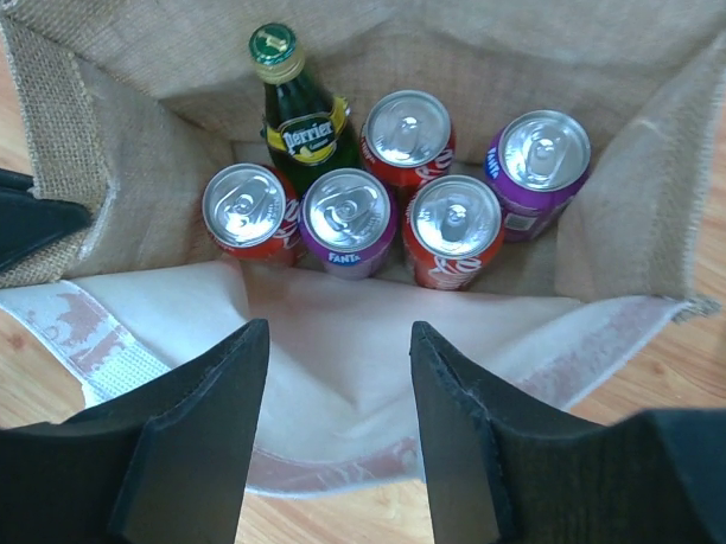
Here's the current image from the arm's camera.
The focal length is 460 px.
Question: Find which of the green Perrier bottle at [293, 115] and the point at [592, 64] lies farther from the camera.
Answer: The green Perrier bottle at [293, 115].

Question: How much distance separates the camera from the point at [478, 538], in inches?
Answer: About 2.9 inches.

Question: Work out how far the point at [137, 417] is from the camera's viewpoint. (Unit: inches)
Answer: About 2.9 inches.

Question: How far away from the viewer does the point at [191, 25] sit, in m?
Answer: About 0.227 metres.

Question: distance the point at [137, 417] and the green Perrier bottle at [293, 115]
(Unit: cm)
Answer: About 23.5 centimetres.

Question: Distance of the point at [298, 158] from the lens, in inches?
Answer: About 12.0 inches.

